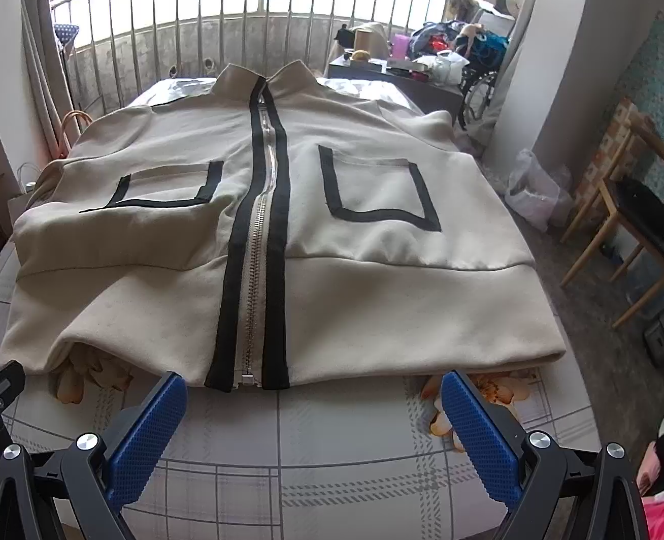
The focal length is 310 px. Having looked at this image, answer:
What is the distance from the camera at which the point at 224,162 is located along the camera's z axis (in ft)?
0.996

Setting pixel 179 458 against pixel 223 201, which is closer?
pixel 179 458

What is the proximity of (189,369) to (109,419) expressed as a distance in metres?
0.067

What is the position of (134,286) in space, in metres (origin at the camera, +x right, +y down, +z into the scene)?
(-0.126, 0.009, 0.172)

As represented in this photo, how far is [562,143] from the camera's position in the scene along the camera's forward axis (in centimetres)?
113.1

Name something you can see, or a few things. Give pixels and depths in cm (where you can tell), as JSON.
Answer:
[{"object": "checked bed cover", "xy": [307, 444], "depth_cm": 14.9}, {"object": "wooden chair", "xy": [630, 224]}, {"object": "beige zip-up jacket", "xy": [349, 279], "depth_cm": 20.2}, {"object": "cluttered dark table", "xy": [407, 84], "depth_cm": 103.0}]

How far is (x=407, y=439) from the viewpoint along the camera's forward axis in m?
0.158

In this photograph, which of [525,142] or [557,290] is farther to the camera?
[525,142]

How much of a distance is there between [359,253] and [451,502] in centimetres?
17.5

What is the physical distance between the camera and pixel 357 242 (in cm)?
23.3

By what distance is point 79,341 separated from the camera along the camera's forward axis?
0.132m

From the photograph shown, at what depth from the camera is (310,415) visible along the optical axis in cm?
16.1

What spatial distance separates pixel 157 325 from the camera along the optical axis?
160 millimetres

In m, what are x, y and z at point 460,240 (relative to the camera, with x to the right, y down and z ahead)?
(0.113, -0.027, 0.257)

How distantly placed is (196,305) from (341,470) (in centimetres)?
12.7

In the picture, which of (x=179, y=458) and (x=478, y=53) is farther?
(x=478, y=53)

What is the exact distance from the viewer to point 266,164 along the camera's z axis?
0.970ft

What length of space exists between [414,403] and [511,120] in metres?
1.585
